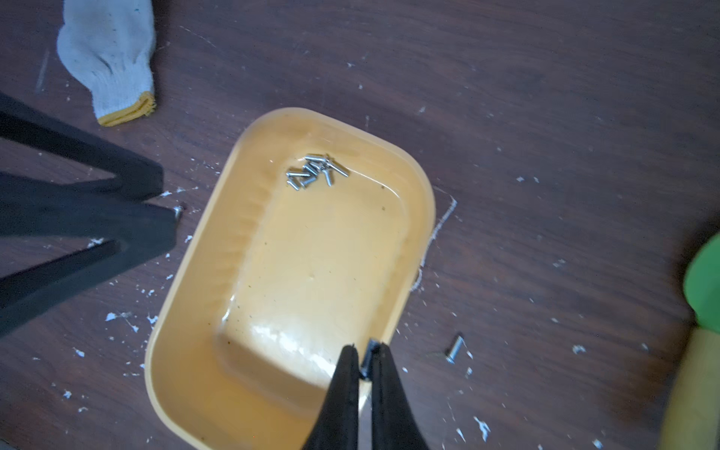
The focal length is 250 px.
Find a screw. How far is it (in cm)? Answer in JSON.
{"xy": [451, 352], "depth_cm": 22.8}
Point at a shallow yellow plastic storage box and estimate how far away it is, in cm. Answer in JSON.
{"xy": [298, 270], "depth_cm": 25.0}
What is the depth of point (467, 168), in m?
0.245
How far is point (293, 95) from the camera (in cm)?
26.9
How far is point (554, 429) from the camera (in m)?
0.218
